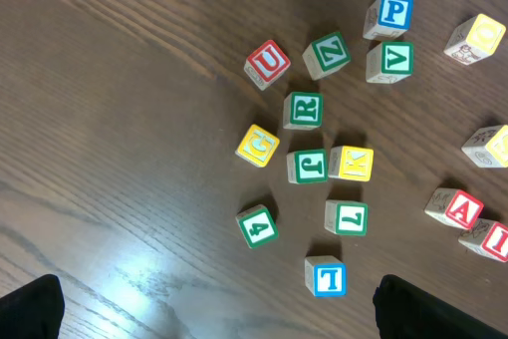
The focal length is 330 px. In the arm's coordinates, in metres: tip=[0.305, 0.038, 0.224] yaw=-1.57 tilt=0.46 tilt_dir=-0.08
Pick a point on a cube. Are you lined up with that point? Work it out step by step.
Cube: pixel (326, 55)
Where the gripper would land: (206, 212)
Offset right in the image ≈ 0.109 m
Offset up in the image ≈ 0.148 m
Image right, in the arm's axes = (cos(yaw), sin(yaw)) = (cos(-1.57), sin(-1.57)) = (0.001, -1.000)
Image up, in the arm's axes = (-sin(yaw), cos(yaw)) = (1.000, 0.001)
Move = offset right × image right + offset up × image up = 0.109 × (0.001, -1.000) + 0.148 × (1.000, 0.001) = (0.148, -0.109) m
Goal = tip + move = (0.305, 0.038) + (0.148, -0.109) = (0.453, -0.071) m
Distance to move = √(0.148² + (-0.109)²) = 0.184 m
Lined up (within 0.02 m)? 0.184 ≥ 0.02, so no
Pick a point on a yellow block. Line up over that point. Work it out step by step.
Yellow block: pixel (259, 144)
Where the gripper would land: (206, 212)
Offset right in the image ≈ 0.048 m
Offset up in the image ≈ 0.066 m
Image right, in the arm's axes = (cos(yaw), sin(yaw)) = (cos(-1.57), sin(-1.57)) = (0.001, -1.000)
Image up, in the arm's axes = (-sin(yaw), cos(yaw)) = (1.000, 0.001)
Move = offset right × image right + offset up × image up = 0.048 × (0.001, -1.000) + 0.066 × (1.000, 0.001) = (0.066, -0.048) m
Goal = tip + move = (0.305, 0.038) + (0.066, -0.048) = (0.371, -0.010) m
Distance to move = √(0.066² + (-0.048)²) = 0.082 m
Lined up to begin with (within 0.02 m)? 0.082 ≥ 0.02, so no
